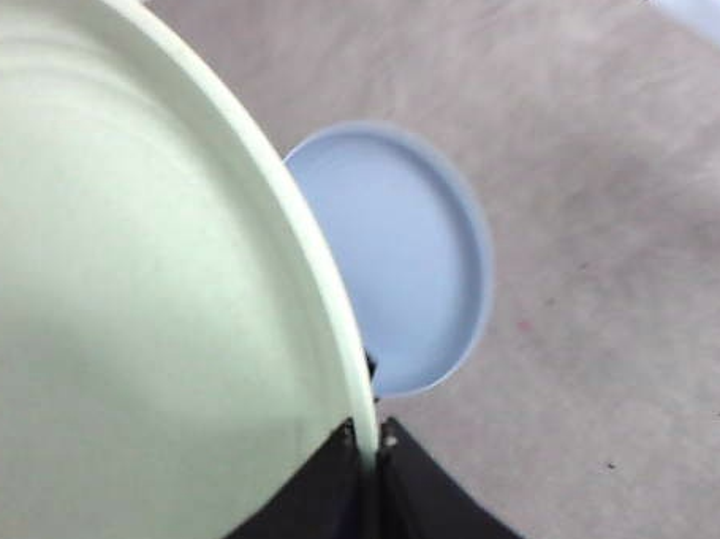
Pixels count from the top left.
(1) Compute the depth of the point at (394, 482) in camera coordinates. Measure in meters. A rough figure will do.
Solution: Maybe 0.10 m.
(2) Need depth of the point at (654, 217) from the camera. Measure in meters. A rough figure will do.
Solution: Roughly 0.70 m.
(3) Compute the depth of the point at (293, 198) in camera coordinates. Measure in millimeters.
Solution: Around 119 mm.
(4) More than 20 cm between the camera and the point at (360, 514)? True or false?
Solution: false
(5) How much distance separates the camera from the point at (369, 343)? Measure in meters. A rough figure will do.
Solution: Roughly 0.55 m.
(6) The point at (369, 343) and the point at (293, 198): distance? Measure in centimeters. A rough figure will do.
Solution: They're about 44 cm apart.
